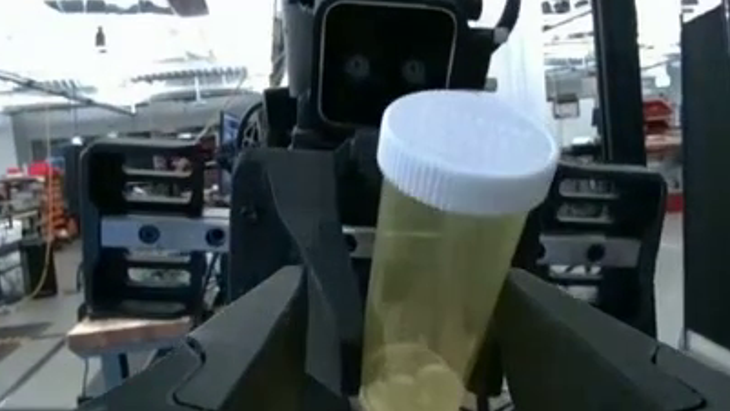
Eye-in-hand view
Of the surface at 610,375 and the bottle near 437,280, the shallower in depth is the surface at 610,375.
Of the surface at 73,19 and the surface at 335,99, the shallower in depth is the surface at 335,99.
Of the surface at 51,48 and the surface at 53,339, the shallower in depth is the surface at 53,339.
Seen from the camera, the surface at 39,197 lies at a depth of 5.12 meters.
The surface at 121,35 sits 4.87 meters from the camera.
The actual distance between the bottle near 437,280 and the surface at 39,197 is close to 5.79 meters.
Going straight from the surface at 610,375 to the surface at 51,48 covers 5.57 meters.
